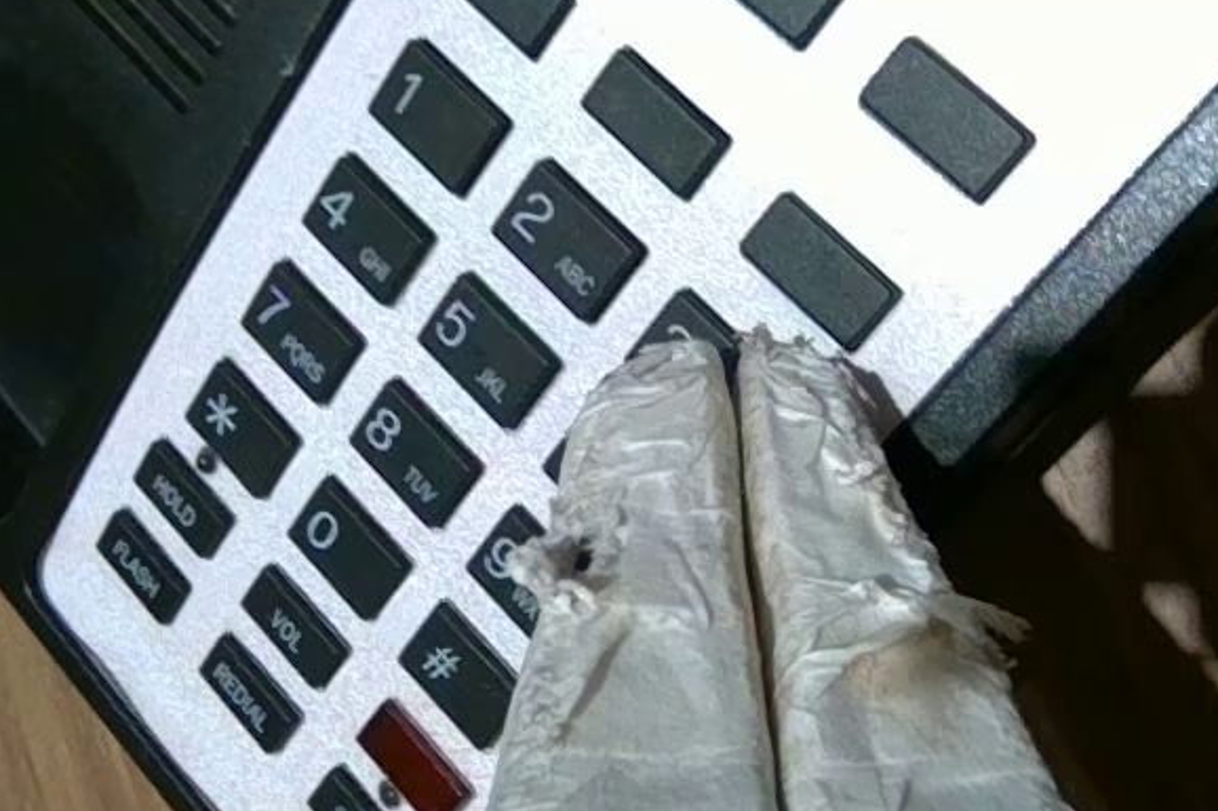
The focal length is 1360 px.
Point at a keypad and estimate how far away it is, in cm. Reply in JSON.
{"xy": [479, 338], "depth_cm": 15.8}
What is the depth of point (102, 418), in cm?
18.4
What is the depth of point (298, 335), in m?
0.169
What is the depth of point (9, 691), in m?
0.227
